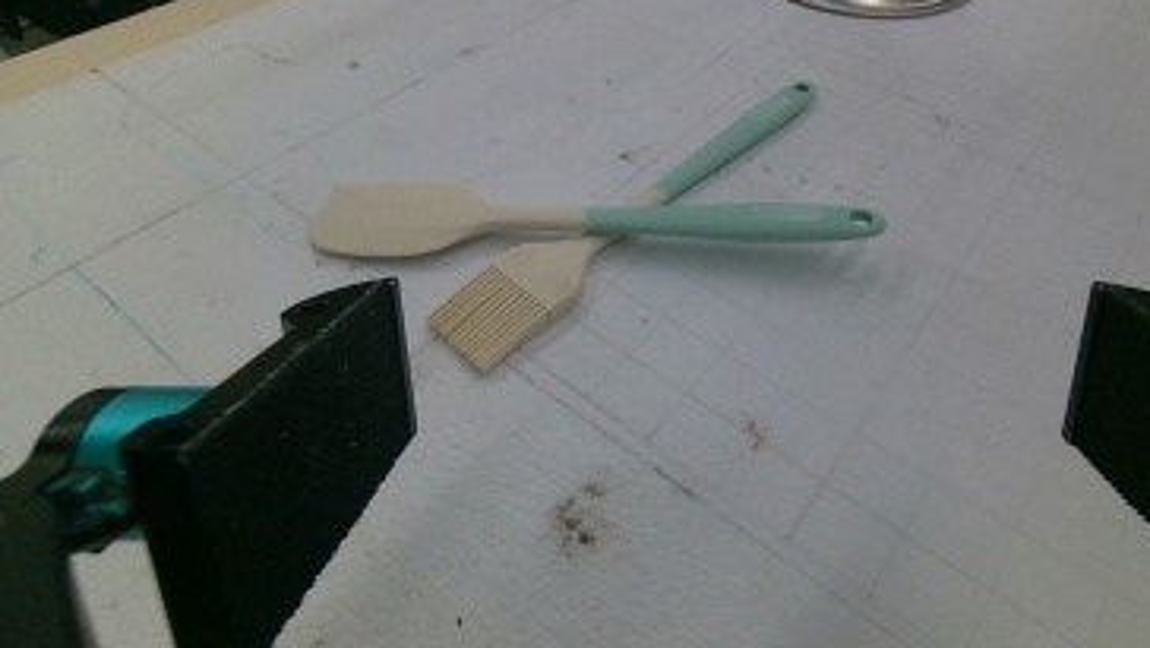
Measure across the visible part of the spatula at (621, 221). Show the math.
True size ≈ 21.1 cm
Edge pixels: (314, 221), (883, 221)
Apparent size = 883 - 314 = 569 px
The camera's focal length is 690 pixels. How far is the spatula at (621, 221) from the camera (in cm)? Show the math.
Distance = focal length × true size / apparent size = 690 × 21.1 / 569 = 25.6 cm
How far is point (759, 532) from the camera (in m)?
0.183
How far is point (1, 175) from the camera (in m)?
0.276
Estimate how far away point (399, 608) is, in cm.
16.8
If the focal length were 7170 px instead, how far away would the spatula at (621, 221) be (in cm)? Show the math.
Distance = focal length × true size / apparent size = 7170 × 21.1 / 569 = 265.9 cm
